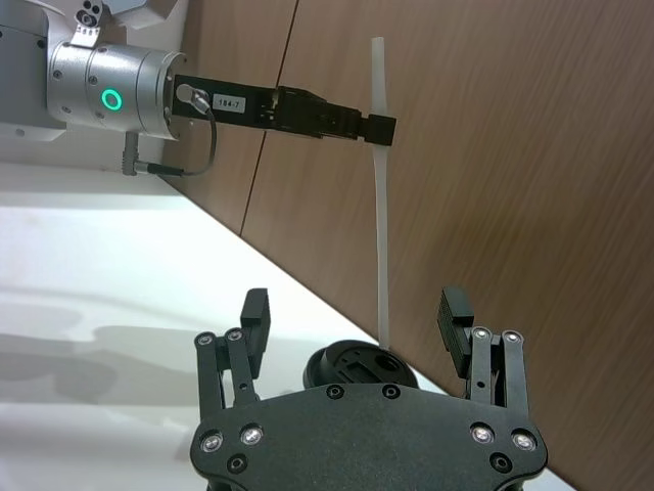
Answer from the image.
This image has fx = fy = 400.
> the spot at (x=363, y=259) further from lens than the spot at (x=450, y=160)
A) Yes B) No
A) Yes
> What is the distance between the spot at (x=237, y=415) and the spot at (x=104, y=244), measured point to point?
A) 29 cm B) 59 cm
B) 59 cm
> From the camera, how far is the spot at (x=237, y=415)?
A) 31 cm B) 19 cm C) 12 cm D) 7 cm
C) 12 cm
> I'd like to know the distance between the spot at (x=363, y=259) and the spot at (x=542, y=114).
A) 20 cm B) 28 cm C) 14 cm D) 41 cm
B) 28 cm
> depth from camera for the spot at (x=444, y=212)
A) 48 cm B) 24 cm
A) 48 cm
